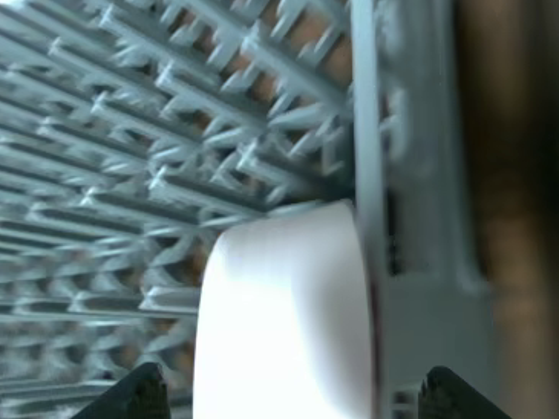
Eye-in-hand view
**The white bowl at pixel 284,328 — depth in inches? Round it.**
around 5 in

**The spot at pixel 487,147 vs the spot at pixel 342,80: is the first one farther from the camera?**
no

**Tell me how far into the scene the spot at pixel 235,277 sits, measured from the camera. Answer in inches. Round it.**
around 6 in

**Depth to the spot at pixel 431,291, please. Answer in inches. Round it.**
around 6 in

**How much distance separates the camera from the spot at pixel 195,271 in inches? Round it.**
around 12 in

